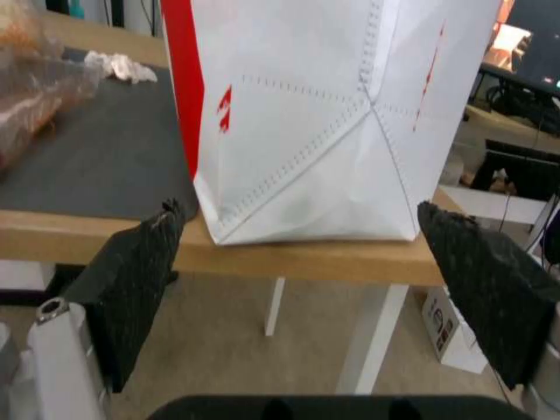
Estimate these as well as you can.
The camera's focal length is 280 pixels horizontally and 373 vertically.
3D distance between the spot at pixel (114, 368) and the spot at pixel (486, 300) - 11.2 cm
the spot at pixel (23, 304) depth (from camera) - 97.2 cm
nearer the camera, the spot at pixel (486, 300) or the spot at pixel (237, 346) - the spot at pixel (486, 300)
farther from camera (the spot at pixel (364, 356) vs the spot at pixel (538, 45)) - the spot at pixel (538, 45)
